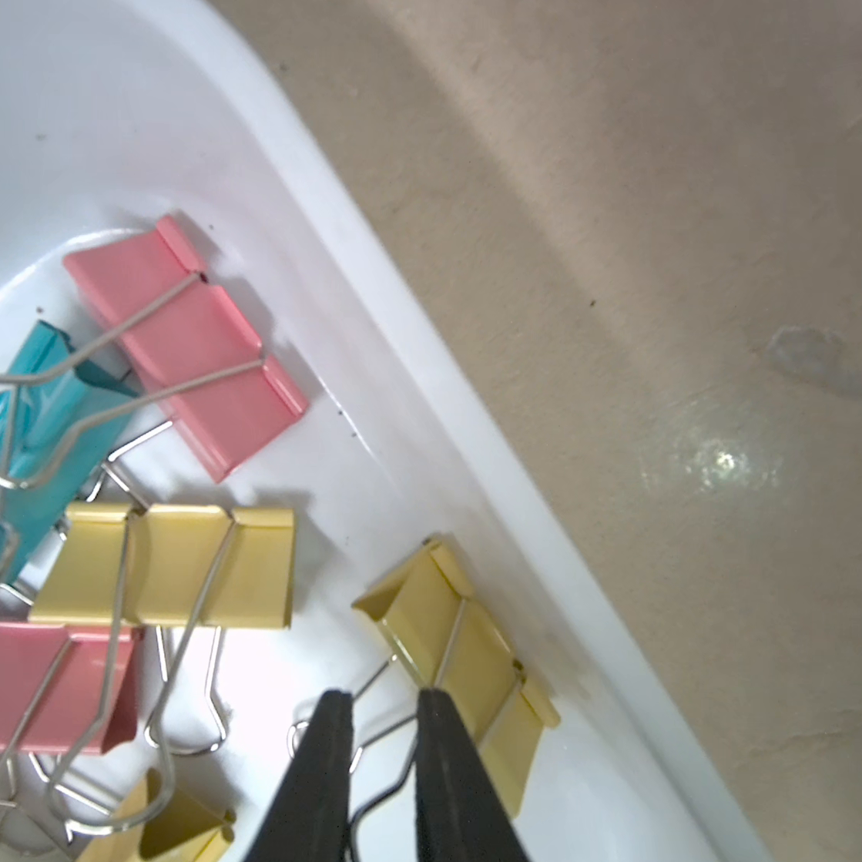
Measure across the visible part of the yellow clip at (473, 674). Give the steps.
Real size ≈ 5.2 cm
Edges: (395, 569), (534, 756)
Apparent size = √((534 − 395)² + (756 − 569)²) = 233 px
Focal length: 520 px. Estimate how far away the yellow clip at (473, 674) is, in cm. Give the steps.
Distance = focal length × real size ÷ apparent size = 520 × 5.2 ÷ 233 = 11.6 cm
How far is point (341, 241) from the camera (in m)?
0.063
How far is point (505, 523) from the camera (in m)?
0.065
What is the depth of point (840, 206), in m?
0.132
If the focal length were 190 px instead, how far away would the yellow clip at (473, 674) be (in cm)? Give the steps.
Distance = focal length × real size ÷ apparent size = 190 × 5.2 ÷ 233 = 4.2 cm
